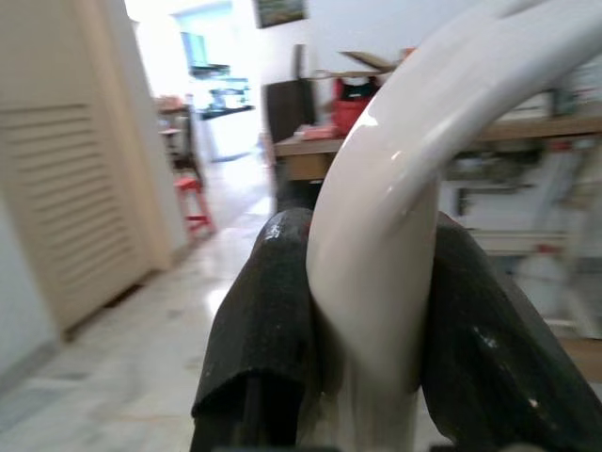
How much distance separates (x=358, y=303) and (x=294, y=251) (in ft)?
0.05

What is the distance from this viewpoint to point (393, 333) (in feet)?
0.20

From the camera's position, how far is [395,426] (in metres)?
0.07

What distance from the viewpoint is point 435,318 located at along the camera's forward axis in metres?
0.06

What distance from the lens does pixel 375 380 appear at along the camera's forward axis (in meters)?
0.07

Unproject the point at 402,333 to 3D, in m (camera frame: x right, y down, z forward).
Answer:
(0.016, 0.018, 0.062)

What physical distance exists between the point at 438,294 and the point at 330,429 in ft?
0.11

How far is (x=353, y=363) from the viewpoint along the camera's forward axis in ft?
0.21

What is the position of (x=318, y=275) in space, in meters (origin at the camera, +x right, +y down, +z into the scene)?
(0.003, 0.009, 0.061)

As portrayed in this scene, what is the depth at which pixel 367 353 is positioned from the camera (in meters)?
0.06

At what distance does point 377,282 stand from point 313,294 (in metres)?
0.01

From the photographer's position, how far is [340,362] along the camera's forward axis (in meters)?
0.07

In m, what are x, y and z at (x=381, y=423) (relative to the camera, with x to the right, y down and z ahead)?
(0.015, 0.038, 0.072)

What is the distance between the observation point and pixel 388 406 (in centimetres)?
6.9

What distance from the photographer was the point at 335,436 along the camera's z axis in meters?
0.07
